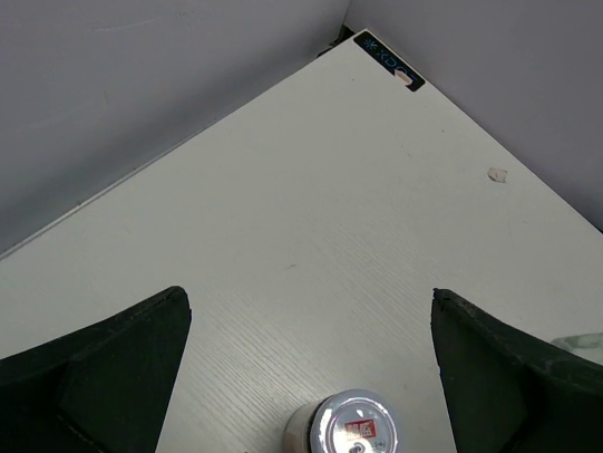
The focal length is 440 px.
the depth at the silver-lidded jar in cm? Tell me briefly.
From the viewpoint of this photo, the silver-lidded jar is 27.6cm away.
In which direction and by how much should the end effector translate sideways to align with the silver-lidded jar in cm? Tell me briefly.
The left/right displacement of the silver-lidded jar relative to the tool tip is 1.6cm right.
